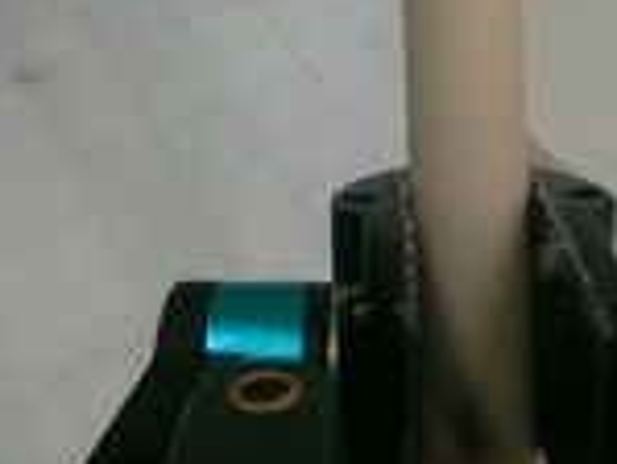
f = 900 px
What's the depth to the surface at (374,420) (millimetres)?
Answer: 80 mm
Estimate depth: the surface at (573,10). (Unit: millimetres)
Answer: 257 mm
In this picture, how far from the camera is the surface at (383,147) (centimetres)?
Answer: 24.5 cm
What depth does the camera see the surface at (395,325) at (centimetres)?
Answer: 7.8 cm
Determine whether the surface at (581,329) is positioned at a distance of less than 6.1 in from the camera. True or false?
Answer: true
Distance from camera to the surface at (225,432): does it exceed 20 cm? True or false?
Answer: false
